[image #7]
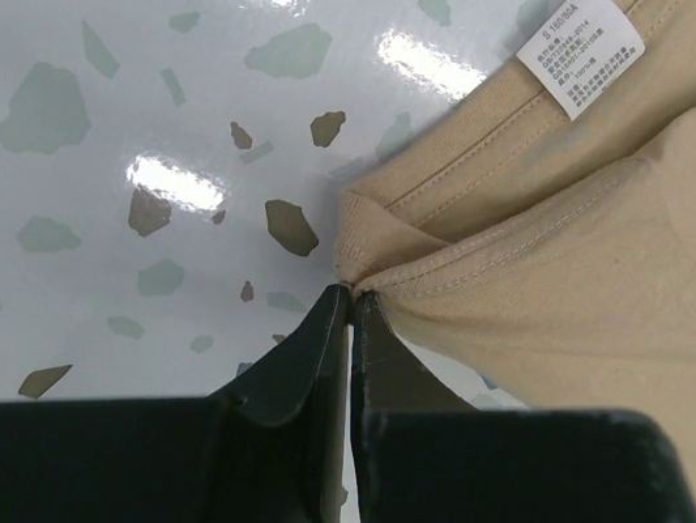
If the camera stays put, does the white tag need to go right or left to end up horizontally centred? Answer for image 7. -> Left
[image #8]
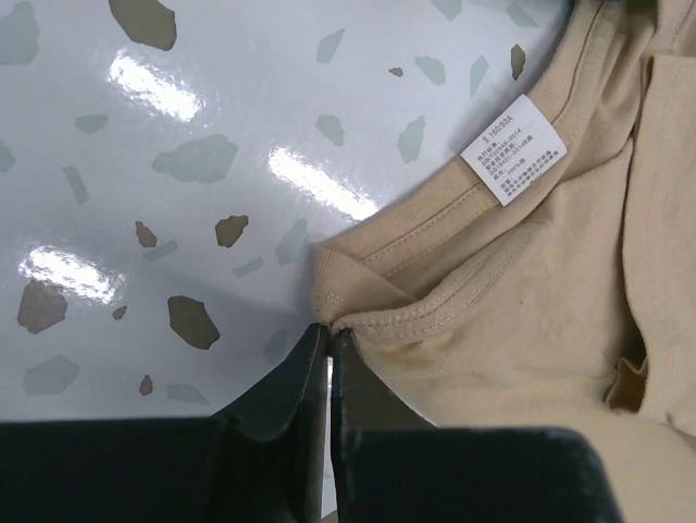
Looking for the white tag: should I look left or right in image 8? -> Right
